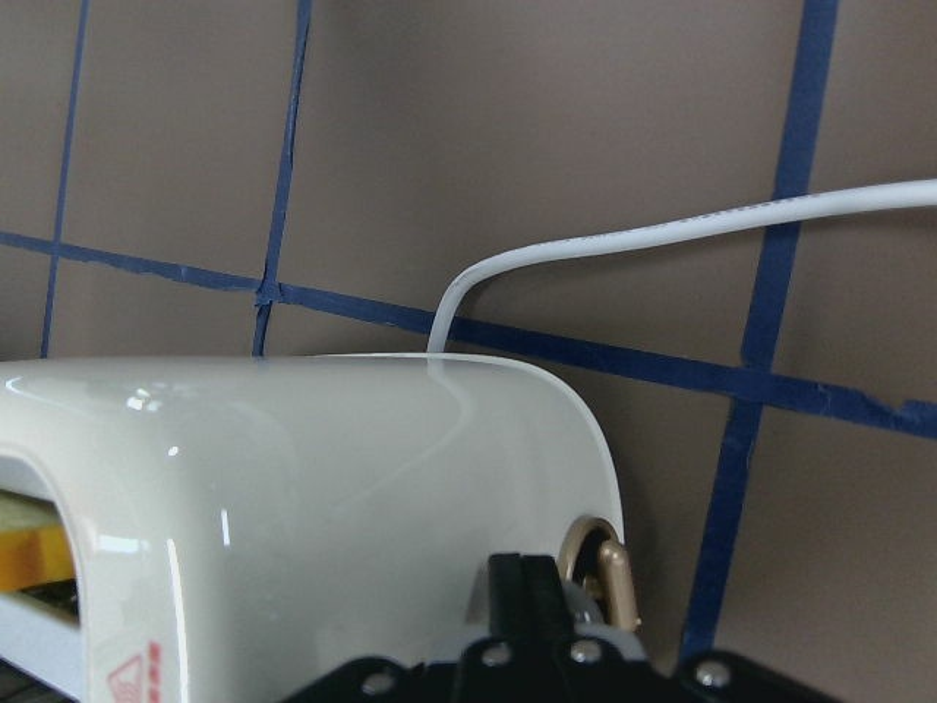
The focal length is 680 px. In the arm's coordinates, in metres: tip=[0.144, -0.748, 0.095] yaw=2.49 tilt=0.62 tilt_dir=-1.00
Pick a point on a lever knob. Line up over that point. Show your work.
Lever knob: pixel (603, 577)
Going straight down, the gripper lands at: (594, 569)
Offset right in the image ≈ 0.002 m
Offset up in the image ≈ -0.002 m
Image right, in the arm's axes = (cos(yaw), sin(yaw)) = (cos(2.49), sin(2.49)) = (-0.795, 0.606)
Image up, in the arm's axes = (-sin(yaw), cos(yaw)) = (-0.606, -0.795)
Move = offset right * image right + offset up * image up = 0.002 * (-0.795, 0.606) + (-0.002) * (-0.606, -0.795) = (0.000, 0.003) m
Target = tip + move = (0.144, -0.748) + (0.000, 0.003) = (0.144, -0.745) m
Distance to move = sqrt(0.000^2 + 0.003^2) = 0.003 m
Lined up before moving (within 0.02 m)? 0.003 < 0.02, so yes
